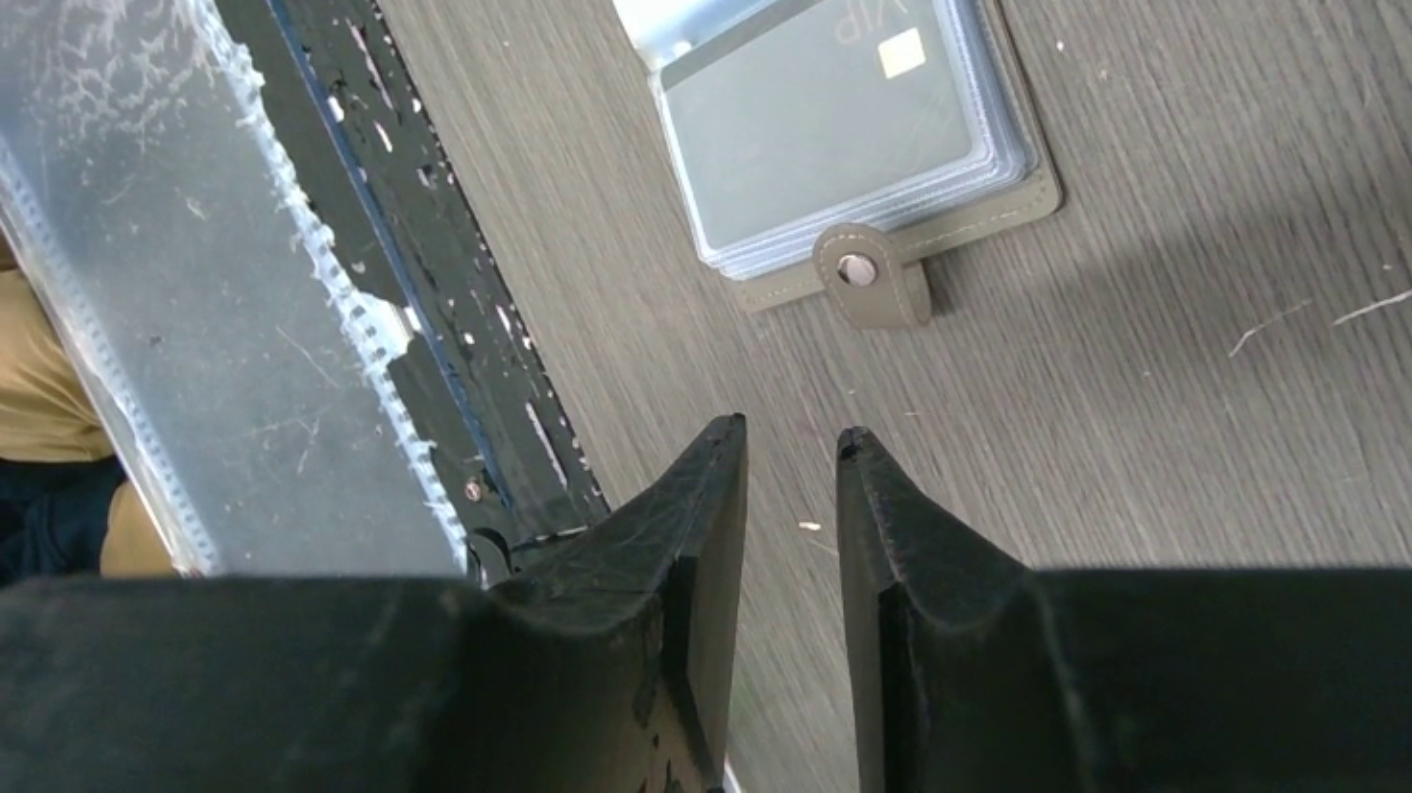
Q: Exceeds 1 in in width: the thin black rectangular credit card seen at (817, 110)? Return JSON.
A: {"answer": true}
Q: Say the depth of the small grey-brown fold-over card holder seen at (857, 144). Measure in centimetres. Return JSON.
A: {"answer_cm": 20.4}
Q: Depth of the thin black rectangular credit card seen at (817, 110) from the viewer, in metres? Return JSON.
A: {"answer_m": 0.208}
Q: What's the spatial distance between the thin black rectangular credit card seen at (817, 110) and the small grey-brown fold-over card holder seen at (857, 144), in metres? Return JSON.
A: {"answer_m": 0.014}
